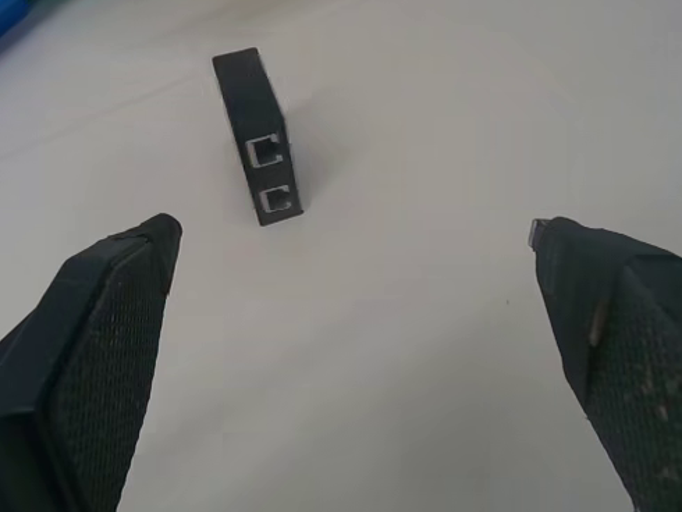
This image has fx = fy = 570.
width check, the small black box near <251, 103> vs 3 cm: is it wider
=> no
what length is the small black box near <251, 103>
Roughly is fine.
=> I'd put the small black box near <251, 103> at 7 cm.
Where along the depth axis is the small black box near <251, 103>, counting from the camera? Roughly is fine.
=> Roughly 20 cm.
